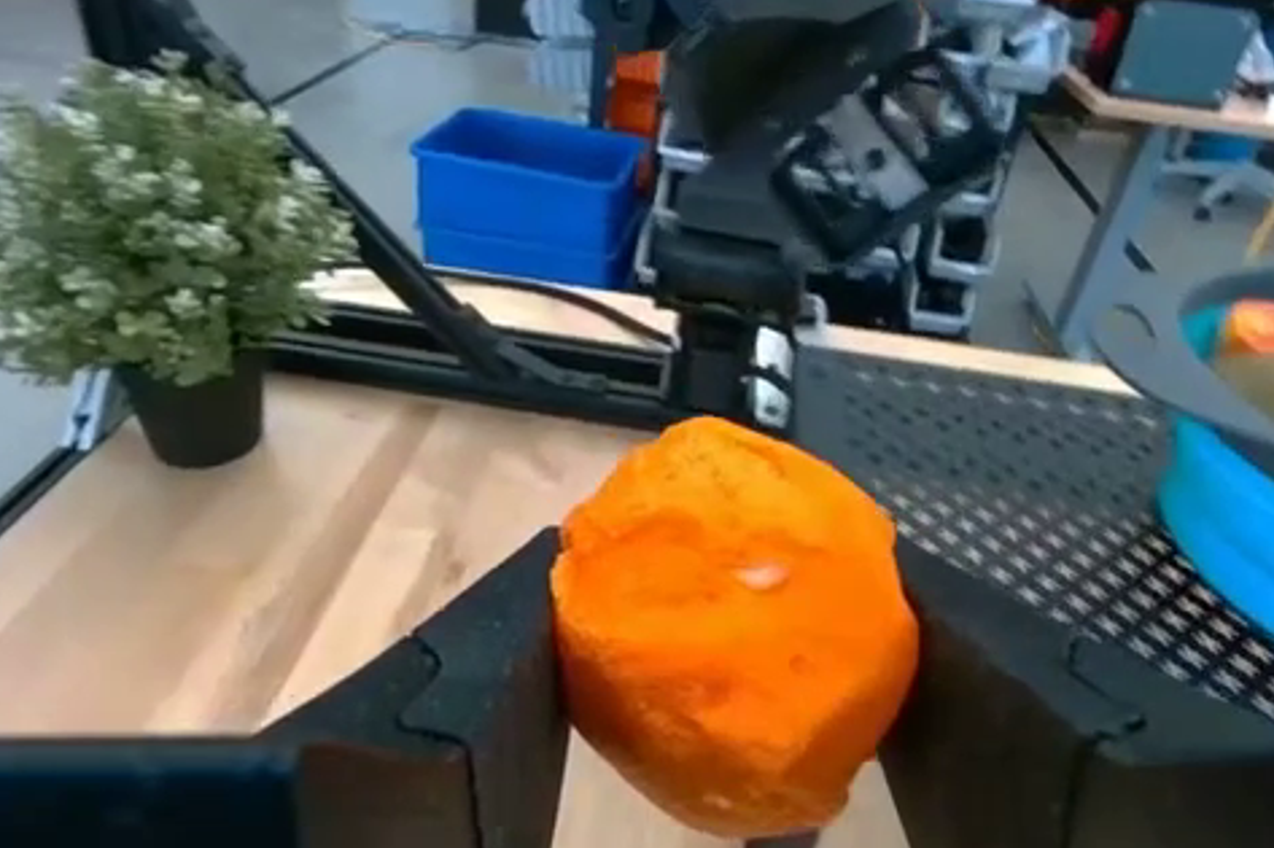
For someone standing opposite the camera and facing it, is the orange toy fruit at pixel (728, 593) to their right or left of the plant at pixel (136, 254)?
left
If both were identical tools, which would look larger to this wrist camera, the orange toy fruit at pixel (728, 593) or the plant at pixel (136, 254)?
the orange toy fruit
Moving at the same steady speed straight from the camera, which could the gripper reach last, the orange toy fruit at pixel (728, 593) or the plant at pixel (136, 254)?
the plant
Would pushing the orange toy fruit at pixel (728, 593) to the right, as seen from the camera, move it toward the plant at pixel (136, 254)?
no
